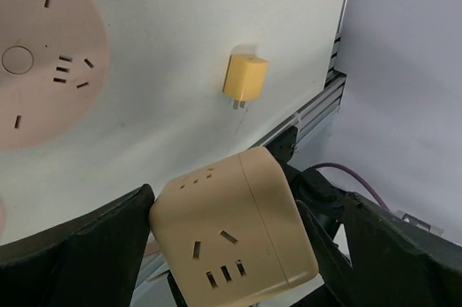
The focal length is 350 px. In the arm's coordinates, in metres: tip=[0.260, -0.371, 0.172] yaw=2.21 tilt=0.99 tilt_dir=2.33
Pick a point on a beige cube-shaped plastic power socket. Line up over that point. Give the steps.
Beige cube-shaped plastic power socket: at (228, 228)
Spot straight below the gripper: (69, 99)
Offset right in the picture ≈ -0.018 m, after correcting for the viewing angle (in raw pixels, the point is right of the landing spot)
Offset up in the picture ≈ 0.001 m
Picture right, in the arm's axes = (cos(yaw), sin(yaw)) = (cos(2.21), sin(2.21)) = (-0.597, 0.803)
Picture up, in the arm's axes = (-sin(yaw), cos(yaw)) = (-0.803, -0.597)
Move = offset right × picture right + offset up × picture up = -0.018 × (-0.597, 0.803) + 0.001 × (-0.803, -0.597) = (0.010, -0.015) m
New position = tip + move = (0.260, -0.371) + (0.010, -0.015) = (0.270, -0.386) m
Length of the move = √(0.010² + (-0.015)²) = 0.018 m
Lined up already (within 0.02 m)? 0.018 < 0.02, so yes
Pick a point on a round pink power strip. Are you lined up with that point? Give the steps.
Round pink power strip: at (44, 47)
Spot straight below the gripper: (69, 99)
Offset right in the picture ≈ -0.002 m
Offset up in the picture ≈ 0.033 m
Picture right, in the arm's axes = (cos(yaw), sin(yaw)) = (cos(2.21), sin(2.21)) = (-0.597, 0.803)
Picture up, in the arm's axes = (-sin(yaw), cos(yaw)) = (-0.803, -0.597)
Move = offset right × picture right + offset up × picture up = -0.002 × (-0.597, 0.803) + 0.033 × (-0.803, -0.597) = (-0.025, -0.021) m
New position = tip + move = (0.260, -0.371) + (-0.025, -0.021) = (0.235, -0.392) m
Length of the move = √((-0.025)² + (-0.021)²) = 0.033 m
Lined up (within 0.02 m)? 0.033 ≥ 0.02, so no
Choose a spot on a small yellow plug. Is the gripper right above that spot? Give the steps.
Small yellow plug: at (248, 69)
Spot straight below the gripper: (69, 99)
Offset right in the picture ≈ 0.175 m
Offset up in the picture ≈ -0.066 m, after correcting for the viewing angle (in raw pixels, the point is above the landing spot)
Picture right, in the arm's axes = (cos(yaw), sin(yaw)) = (cos(2.21), sin(2.21)) = (-0.597, 0.803)
Picture up, in the arm's axes = (-sin(yaw), cos(yaw)) = (-0.803, -0.597)
Move = offset right × picture right + offset up × picture up = 0.175 × (-0.597, 0.803) + (-0.066) × (-0.803, -0.597) = (-0.051, 0.180) m
New position = tip + move = (0.260, -0.371) + (-0.051, 0.180) = (0.209, -0.191) m
Length of the move = √((-0.051)² + 0.180²) = 0.187 m
Lined up (within 0.02 m)? 0.187 ≥ 0.02, so no
